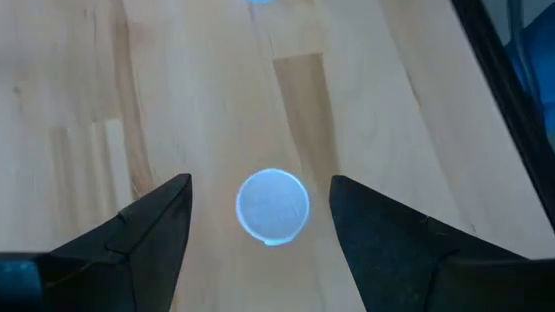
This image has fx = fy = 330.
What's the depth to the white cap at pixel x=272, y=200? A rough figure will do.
0.12 meters
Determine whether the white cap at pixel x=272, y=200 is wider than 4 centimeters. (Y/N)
N
